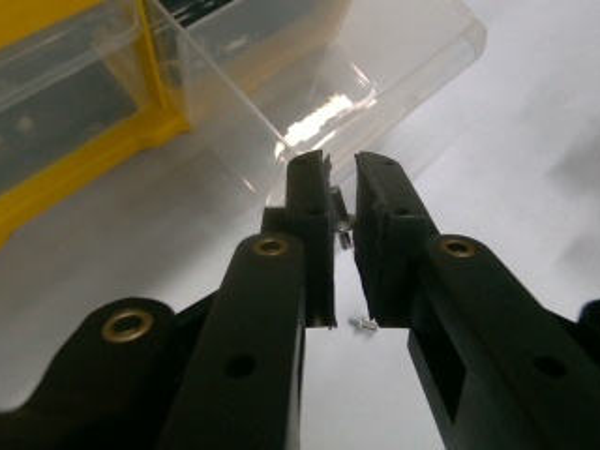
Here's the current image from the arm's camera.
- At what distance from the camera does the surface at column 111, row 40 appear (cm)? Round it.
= 16
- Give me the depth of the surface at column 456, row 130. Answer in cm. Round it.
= 29
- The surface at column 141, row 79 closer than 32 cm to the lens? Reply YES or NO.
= YES
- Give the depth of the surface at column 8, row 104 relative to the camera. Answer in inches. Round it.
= 6
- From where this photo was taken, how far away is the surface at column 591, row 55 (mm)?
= 341
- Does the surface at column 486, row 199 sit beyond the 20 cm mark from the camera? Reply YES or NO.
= YES
